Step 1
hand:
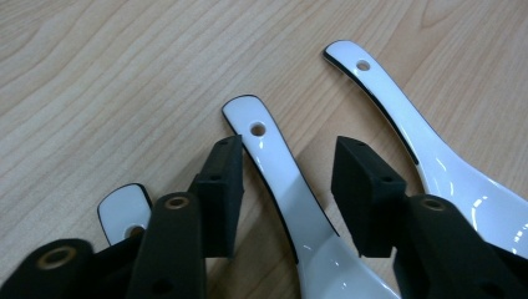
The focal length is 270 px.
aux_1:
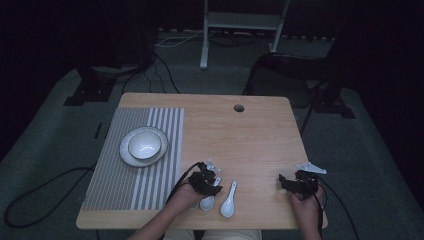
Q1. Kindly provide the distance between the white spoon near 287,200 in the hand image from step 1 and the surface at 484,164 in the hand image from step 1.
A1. 0.104m

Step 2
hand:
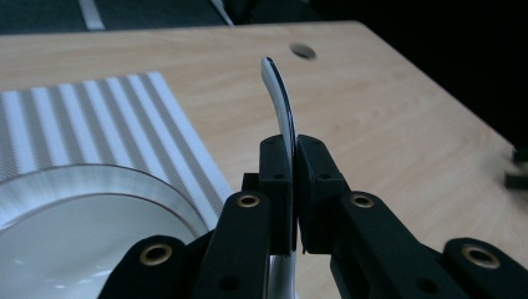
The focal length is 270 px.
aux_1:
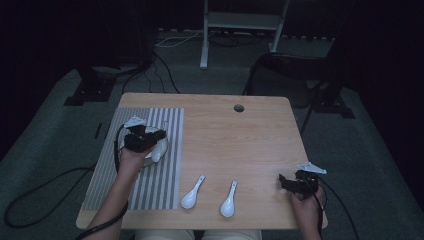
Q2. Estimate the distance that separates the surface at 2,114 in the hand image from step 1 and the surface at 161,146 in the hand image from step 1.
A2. 0.061m

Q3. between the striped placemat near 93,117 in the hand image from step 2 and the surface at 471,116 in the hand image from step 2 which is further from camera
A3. the surface at 471,116 in the hand image from step 2

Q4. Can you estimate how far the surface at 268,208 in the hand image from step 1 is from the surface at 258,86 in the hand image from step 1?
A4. 0.055m

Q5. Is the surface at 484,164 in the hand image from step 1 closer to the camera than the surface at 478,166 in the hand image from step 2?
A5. yes

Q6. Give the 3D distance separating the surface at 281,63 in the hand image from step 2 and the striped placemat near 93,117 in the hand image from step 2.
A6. 0.266m

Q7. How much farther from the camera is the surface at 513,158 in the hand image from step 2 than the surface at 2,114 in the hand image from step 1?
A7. 0.315m

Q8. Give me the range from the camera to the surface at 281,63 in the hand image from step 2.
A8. 0.418m

